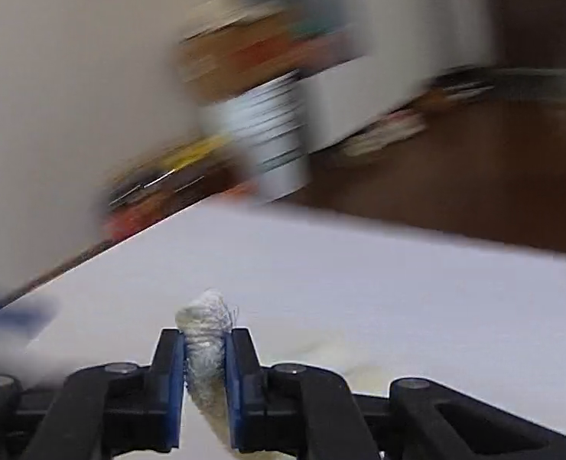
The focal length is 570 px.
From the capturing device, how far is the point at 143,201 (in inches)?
75.52

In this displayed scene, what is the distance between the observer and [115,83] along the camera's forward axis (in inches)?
76.96

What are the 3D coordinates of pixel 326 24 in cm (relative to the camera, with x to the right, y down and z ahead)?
(20.7, -88.3, 234.5)

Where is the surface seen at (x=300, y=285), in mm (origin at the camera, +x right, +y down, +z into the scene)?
(13, 40, 417)

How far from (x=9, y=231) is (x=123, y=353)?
1.585m

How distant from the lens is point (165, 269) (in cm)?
48.0

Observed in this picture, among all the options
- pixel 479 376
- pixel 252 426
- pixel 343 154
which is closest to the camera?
pixel 252 426

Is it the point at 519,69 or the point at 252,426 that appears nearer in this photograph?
the point at 252,426

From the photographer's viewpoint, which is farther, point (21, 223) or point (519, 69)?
point (519, 69)

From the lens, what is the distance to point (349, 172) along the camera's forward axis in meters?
2.354

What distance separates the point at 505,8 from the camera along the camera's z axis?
3021mm

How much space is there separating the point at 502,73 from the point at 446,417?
339.5 cm

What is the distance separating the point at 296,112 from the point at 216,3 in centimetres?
54.0

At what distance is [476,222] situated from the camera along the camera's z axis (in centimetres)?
177.2

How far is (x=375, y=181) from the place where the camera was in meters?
2.234

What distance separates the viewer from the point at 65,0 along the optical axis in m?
1.752

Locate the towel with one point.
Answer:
[208,328]

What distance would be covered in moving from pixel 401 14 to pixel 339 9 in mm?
544
